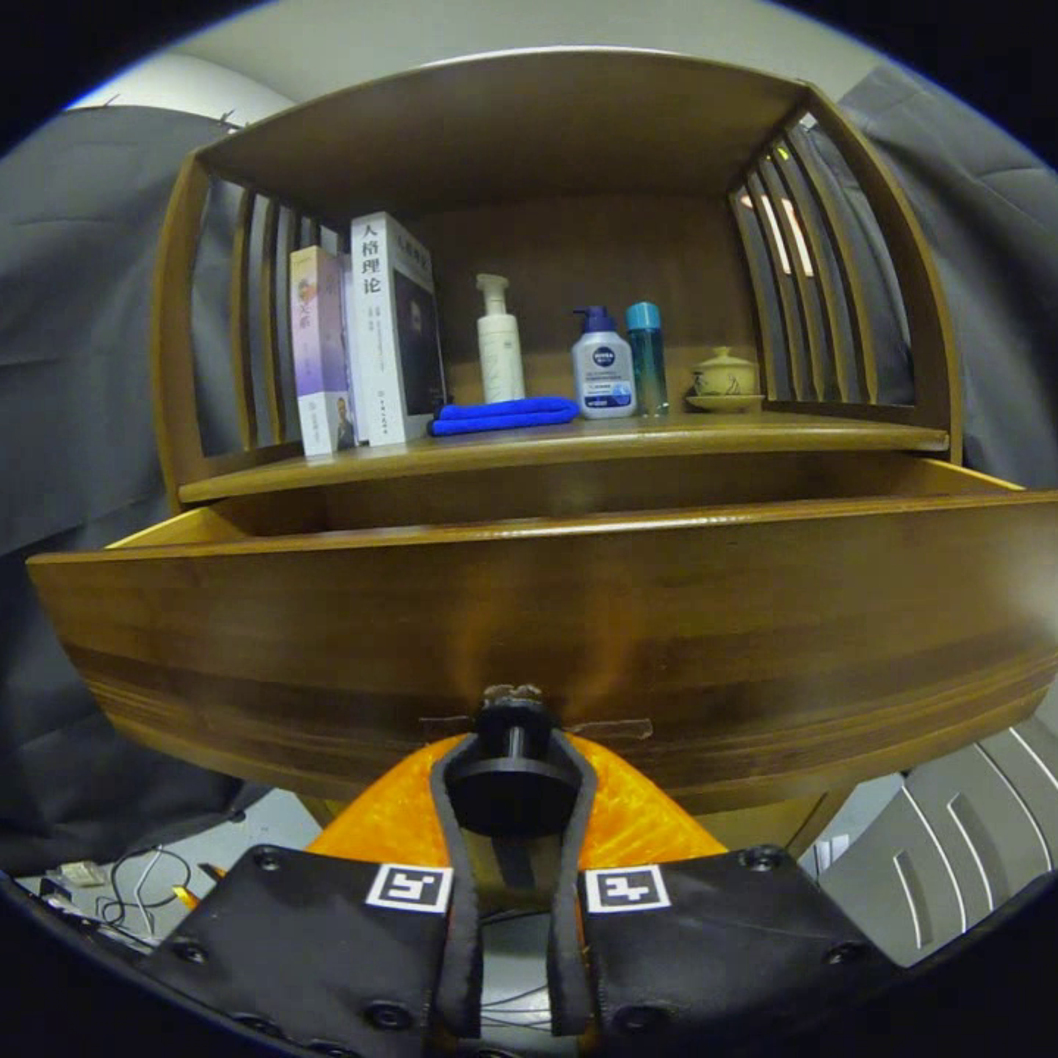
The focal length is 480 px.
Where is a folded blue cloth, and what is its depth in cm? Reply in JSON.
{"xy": [503, 420], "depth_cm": 41.9}
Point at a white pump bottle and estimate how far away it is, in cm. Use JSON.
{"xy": [498, 341], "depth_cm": 45.0}
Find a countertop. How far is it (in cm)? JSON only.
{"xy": [750, 431], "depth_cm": 22.7}
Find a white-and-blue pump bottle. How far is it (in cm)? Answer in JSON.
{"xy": [603, 365], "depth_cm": 44.3}
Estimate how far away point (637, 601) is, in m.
0.12
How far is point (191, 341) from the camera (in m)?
0.28
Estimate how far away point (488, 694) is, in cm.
13.8
